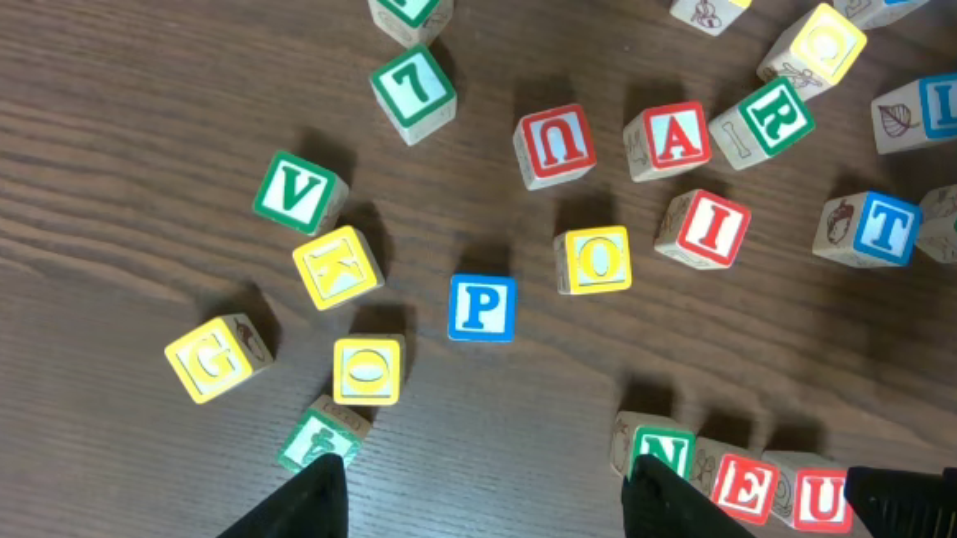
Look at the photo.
Which item is farther from the fingertips of the robot's gripper, the yellow-topped end cube at pixel column 367, row 364 or the yellow cube at pixel column 217, row 354? The yellow cube
gripper needs to avoid the green-topped cube at pixel column 415, row 91 — move left or right? Right
Relative to the green-topped cube at pixel column 415, row 91, is the yellow-topped end cube at pixel column 367, row 364 up or down in the image? Down
